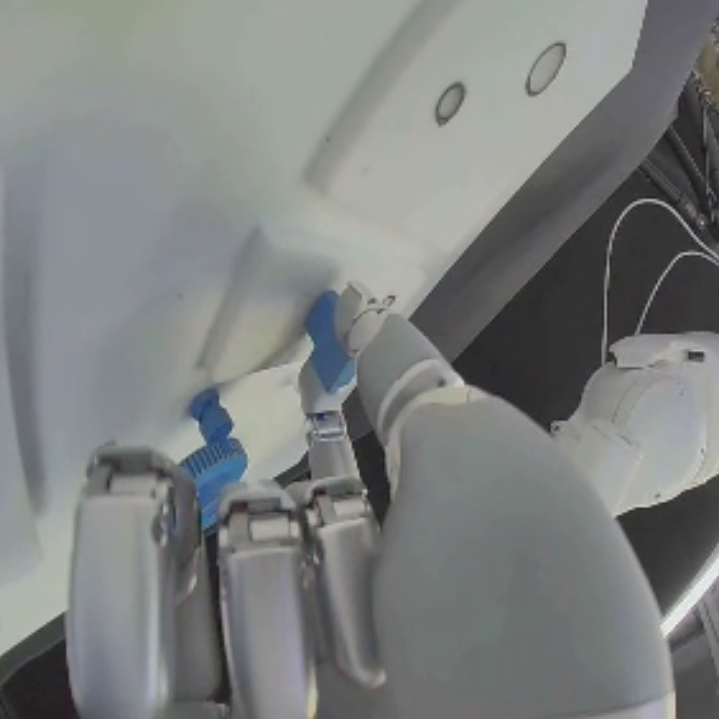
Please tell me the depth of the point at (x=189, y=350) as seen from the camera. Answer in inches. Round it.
Looks like 5 inches.

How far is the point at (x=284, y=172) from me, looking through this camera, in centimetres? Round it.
Around 9 centimetres.

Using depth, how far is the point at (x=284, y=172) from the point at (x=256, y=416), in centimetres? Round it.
Somewhere around 13 centimetres.

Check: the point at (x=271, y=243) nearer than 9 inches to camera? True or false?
true

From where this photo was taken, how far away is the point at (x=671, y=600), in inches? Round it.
The camera is 29 inches from the point at (x=671, y=600).

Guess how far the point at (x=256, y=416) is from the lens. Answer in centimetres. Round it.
Roughly 20 centimetres.

